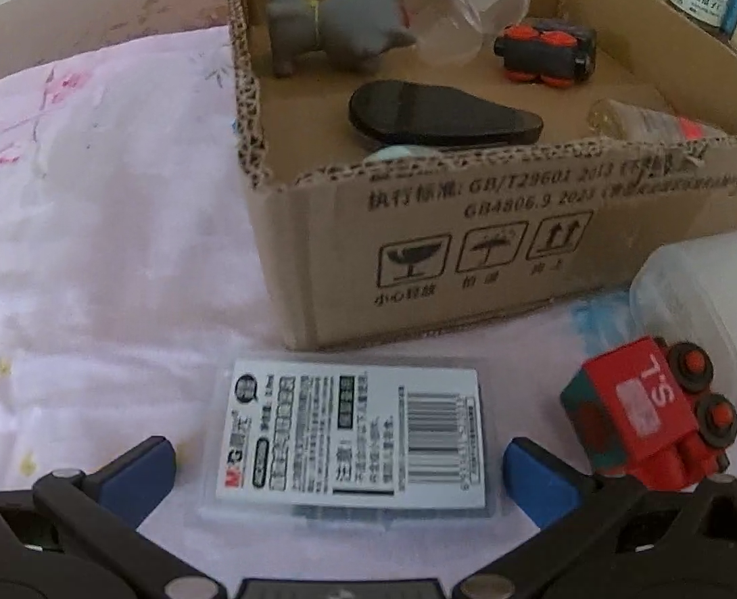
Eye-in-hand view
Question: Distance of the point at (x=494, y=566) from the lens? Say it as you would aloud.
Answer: Sixty-four millimetres.

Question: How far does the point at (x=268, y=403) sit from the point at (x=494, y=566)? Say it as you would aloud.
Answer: Ninety-seven millimetres.

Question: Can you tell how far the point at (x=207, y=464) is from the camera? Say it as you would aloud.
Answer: One hundred forty-three millimetres.

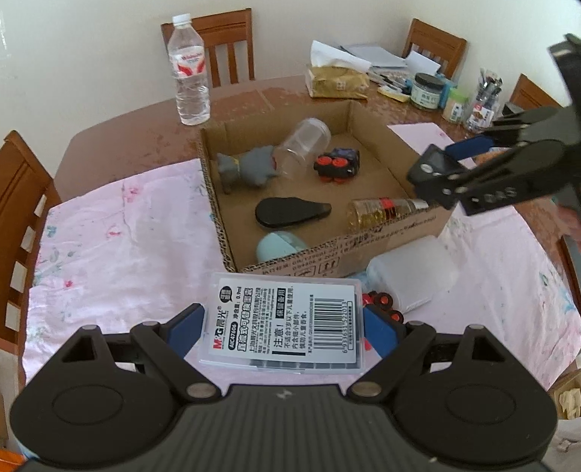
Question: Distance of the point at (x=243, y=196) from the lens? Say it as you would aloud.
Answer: Three hundred forty-four millimetres.

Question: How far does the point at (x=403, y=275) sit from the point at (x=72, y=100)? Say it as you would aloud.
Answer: One thousand four hundred fifteen millimetres.

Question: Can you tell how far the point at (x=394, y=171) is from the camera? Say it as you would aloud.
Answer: Three hundred sixty-nine millimetres.

